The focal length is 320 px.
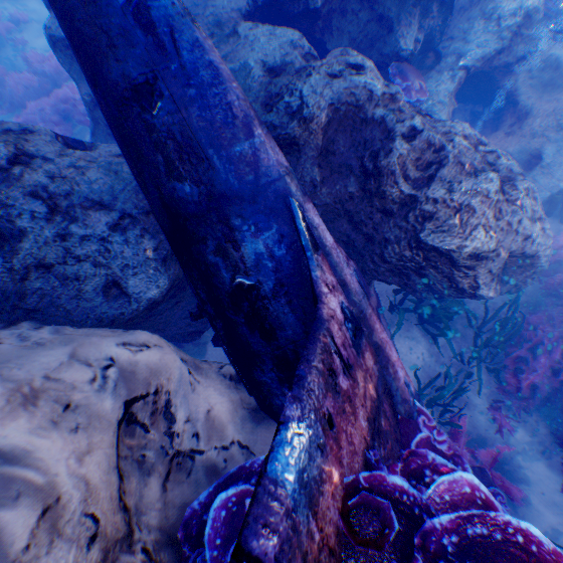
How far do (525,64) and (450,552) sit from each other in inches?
343

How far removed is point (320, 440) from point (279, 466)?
344 millimetres

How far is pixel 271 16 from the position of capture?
511 cm

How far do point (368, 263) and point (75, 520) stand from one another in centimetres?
353

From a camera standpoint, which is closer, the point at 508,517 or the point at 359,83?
the point at 508,517

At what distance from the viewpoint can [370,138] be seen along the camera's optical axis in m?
3.59

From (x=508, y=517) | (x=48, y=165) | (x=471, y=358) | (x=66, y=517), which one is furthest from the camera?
(x=471, y=358)

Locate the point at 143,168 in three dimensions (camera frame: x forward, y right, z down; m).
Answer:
(3.07, -1.26, -1.04)

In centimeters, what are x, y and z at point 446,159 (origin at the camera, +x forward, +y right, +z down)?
(334, 175, -128)

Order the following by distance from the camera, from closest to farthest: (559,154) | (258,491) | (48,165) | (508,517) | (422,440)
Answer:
(258,491), (508,517), (422,440), (48,165), (559,154)

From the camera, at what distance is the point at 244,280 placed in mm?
2842

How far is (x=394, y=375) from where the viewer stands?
3.00m

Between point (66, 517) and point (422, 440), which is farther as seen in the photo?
point (422, 440)

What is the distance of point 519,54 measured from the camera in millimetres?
6312

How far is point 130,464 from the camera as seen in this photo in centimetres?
226

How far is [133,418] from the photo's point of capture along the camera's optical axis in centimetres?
244

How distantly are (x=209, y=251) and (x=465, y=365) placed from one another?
15.8 ft

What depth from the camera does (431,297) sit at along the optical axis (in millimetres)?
3894

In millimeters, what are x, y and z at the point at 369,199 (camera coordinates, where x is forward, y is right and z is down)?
(3690, 1025, -939)

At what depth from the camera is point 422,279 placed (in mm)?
3715

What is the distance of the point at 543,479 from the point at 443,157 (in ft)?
15.5

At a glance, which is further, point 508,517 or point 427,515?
point 427,515

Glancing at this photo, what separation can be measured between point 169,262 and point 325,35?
465cm
